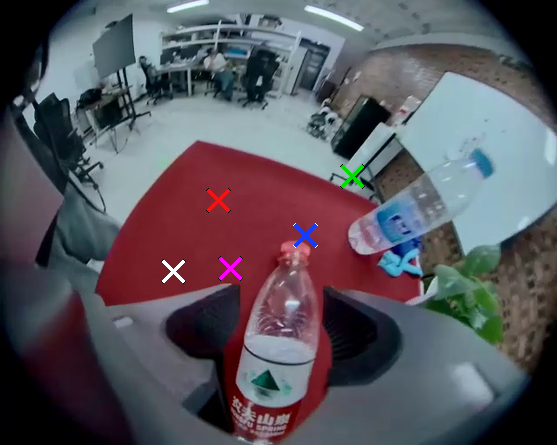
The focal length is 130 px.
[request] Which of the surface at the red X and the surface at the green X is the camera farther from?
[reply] surface at the green X
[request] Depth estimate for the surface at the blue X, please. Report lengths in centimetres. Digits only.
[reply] 19.7
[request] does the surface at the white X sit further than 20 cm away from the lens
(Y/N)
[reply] N
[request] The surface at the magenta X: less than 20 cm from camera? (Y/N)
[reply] Y
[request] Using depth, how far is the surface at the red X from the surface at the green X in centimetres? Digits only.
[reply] 182.2
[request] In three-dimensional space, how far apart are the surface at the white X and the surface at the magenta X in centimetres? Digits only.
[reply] 6.9
